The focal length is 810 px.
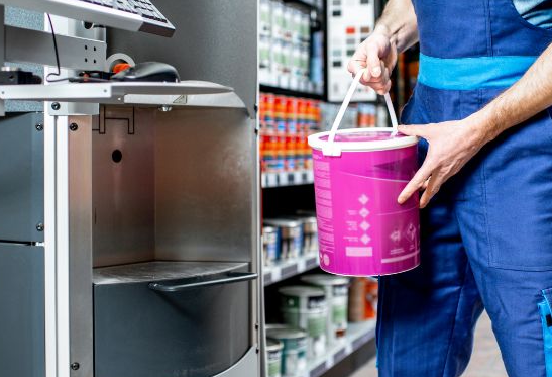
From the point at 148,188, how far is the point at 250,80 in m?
0.38

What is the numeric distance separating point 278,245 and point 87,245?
1822 mm

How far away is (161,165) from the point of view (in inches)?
80.8

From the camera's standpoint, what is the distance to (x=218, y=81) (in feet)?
6.59

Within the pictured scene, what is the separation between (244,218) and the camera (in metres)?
1.99

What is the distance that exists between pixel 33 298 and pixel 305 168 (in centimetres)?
214

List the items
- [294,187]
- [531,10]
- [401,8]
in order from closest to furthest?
[531,10] → [401,8] → [294,187]

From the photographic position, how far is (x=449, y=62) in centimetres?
156

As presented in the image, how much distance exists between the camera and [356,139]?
1.61m

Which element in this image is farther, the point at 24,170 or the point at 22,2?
the point at 24,170

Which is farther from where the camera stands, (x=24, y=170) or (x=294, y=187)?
(x=294, y=187)

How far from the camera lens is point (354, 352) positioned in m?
3.99

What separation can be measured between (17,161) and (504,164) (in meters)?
0.93

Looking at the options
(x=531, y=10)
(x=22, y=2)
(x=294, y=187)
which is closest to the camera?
(x=22, y=2)

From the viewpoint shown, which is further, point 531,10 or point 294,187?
point 294,187

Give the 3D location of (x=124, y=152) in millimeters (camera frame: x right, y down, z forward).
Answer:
(-364, -87, 1960)

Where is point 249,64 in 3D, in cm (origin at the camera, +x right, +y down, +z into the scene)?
(-7, -32, 210)

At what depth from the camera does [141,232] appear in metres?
2.03

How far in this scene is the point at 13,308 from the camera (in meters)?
1.61

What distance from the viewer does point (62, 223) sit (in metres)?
1.55

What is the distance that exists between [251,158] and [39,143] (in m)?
0.58

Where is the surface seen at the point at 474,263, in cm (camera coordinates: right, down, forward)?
(39, 15, 159)

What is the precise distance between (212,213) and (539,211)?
2.73 ft
